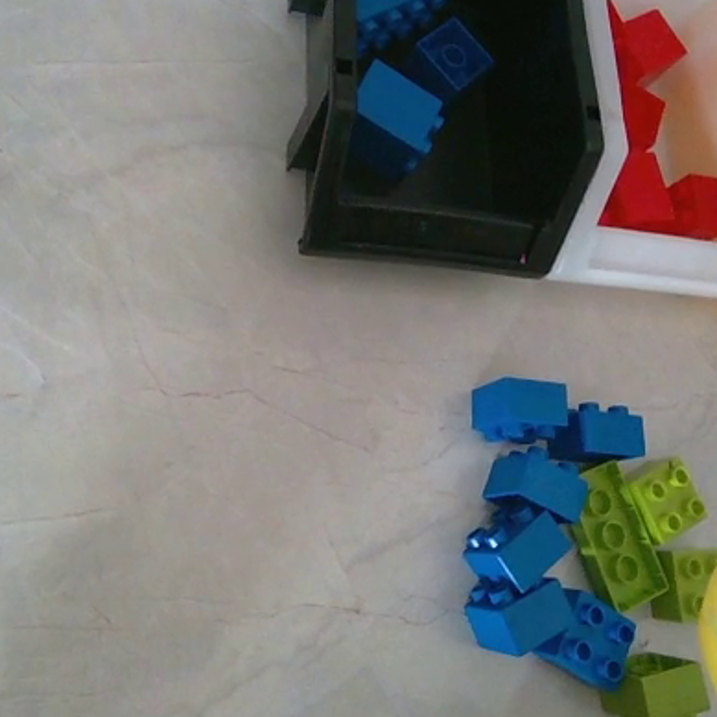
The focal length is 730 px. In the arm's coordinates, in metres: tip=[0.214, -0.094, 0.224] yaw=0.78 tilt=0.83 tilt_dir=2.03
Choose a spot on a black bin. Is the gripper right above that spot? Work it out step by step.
Black bin: pixel (426, 240)
Spot straight below the gripper: (158, 585)
Offset right in the image ≈ 0.101 m
Offset up in the image ≈ 0.143 m
Image right, in the arm's axes = (cos(yaw), sin(yaw)) = (cos(0.78), sin(0.78)) = (0.711, 0.703)
Image up, in the arm's axes = (-sin(yaw), cos(yaw)) = (-0.703, 0.711)
Move = offset right · image right + offset up · image up = 0.101 · (0.711, 0.703) + 0.143 · (-0.703, 0.711) = (-0.029, 0.173) m
Goal = tip + move = (0.214, -0.094) + (-0.029, 0.173) = (0.185, 0.079) m
Length of the move = √((-0.029)² + 0.173²) = 0.175 m
Lined up (within 0.02 m)? 0.175 ≥ 0.02, so no
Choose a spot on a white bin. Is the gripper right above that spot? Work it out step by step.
White bin: pixel (657, 266)
Spot straight below the gripper: (158, 585)
Offset right in the image ≈ 0.222 m
Offset up in the image ≈ 0.145 m
Image right, in the arm's axes = (cos(yaw), sin(yaw)) = (cos(0.78), sin(0.78)) = (0.711, 0.703)
Image up, in the arm's axes = (-sin(yaw), cos(yaw)) = (-0.703, 0.711)
Move = offset right · image right + offset up · image up = 0.222 · (0.711, 0.703) + 0.145 · (-0.703, 0.711) = (0.056, 0.259) m
Goal = tip + move = (0.214, -0.094) + (0.056, 0.259) = (0.270, 0.165) m
Length of the move = √(0.056² + 0.259²) = 0.265 m
Lined up (within 0.02 m)? 0.265 ≥ 0.02, so no
